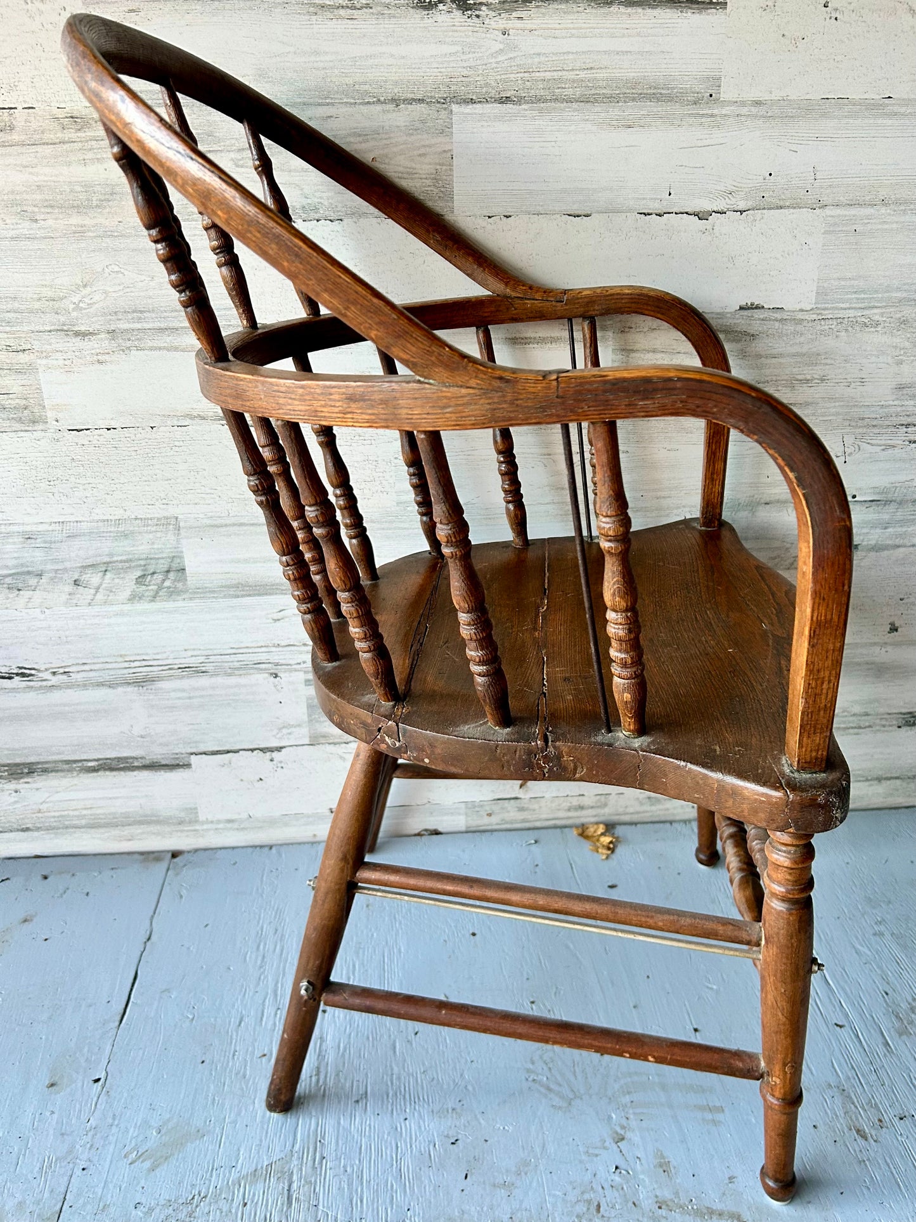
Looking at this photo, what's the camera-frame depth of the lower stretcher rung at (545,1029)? 109.6cm or so.
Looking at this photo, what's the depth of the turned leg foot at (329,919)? 114.0cm or so.
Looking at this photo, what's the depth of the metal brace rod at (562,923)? 111.0cm or so.
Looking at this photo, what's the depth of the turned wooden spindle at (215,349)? 94.6cm or so.
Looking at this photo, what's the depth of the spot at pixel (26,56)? 119.2cm or so.
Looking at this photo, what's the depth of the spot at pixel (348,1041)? 126.3cm or so.
